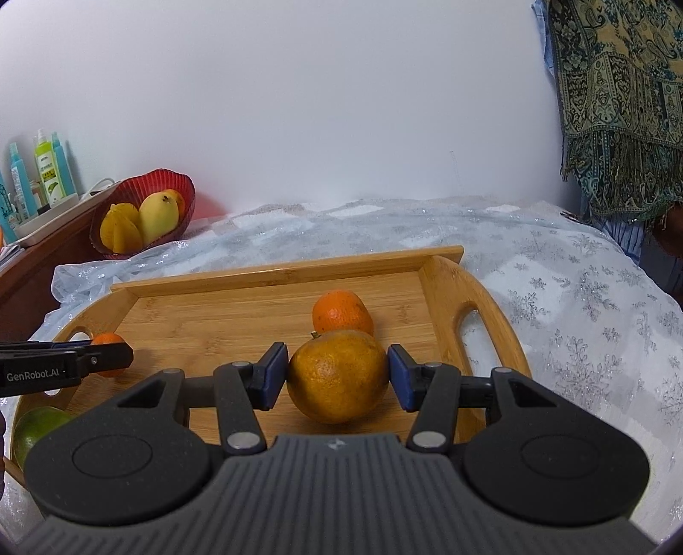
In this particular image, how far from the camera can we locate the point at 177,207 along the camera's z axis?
1.481 ft

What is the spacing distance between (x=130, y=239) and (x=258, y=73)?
0.358 metres

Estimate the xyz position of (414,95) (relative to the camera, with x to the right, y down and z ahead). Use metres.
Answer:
(0.130, -0.304, 0.475)

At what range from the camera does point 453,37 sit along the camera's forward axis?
1.332 feet

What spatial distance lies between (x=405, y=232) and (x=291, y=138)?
0.304 metres

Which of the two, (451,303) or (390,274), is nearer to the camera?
(451,303)

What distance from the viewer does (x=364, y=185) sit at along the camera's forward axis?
57.1cm

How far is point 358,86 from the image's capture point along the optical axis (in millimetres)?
476

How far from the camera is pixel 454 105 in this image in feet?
1.551

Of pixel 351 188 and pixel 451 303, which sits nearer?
pixel 451 303

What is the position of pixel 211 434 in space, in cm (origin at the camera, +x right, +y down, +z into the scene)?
(-7.3, 9.3, 15.5)

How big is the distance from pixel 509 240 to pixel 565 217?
17.7 cm

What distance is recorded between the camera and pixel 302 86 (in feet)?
1.589

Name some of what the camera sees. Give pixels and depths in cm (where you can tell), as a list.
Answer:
- green fruit (36,427)
- larger yellowish orange (337,376): 11.7 cm

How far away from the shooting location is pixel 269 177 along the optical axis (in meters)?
0.579

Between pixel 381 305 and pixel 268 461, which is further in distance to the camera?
pixel 381 305

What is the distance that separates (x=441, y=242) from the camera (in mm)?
338

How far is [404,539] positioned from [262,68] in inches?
24.04
